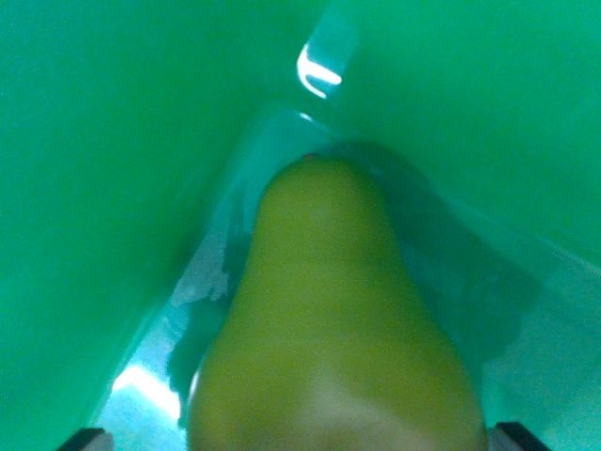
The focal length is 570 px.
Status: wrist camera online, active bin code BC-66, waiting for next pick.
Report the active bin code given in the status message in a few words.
BC-66
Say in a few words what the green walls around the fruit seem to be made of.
smooth, shiny plastic
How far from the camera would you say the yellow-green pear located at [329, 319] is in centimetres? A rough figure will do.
11
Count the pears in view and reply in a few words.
one pear
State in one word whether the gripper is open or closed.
open
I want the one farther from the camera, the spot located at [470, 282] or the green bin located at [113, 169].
spot located at [470, 282]
